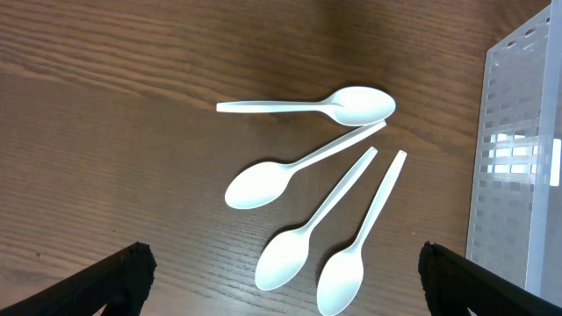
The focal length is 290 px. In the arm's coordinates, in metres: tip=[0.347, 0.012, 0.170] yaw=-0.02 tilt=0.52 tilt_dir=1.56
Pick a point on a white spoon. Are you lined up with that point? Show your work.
White spoon: at (258, 185)
Spot straight below the gripper: (282, 204)
Error right in the image ≈ -0.022 m
Error up in the image ≈ 0.018 m
Image right, in the arm's axes = (cos(yaw), sin(yaw)) = (cos(-0.02), sin(-0.02)) = (1.000, -0.020)
Image up, in the arm's axes = (-sin(yaw), cos(yaw)) = (0.020, 1.000)
Move = error right × image right + error up × image up = -0.022 × (1.000, -0.020) + 0.018 × (0.020, 1.000) = (-0.022, 0.018) m
Goal = tip + move = (0.347, 0.012) + (-0.022, 0.018) = (0.325, 0.030) m
Length of the move = √((-0.022)² + 0.018²) = 0.028 m
Lined up (within 0.02 m)? 0.028 ≥ 0.02, so no
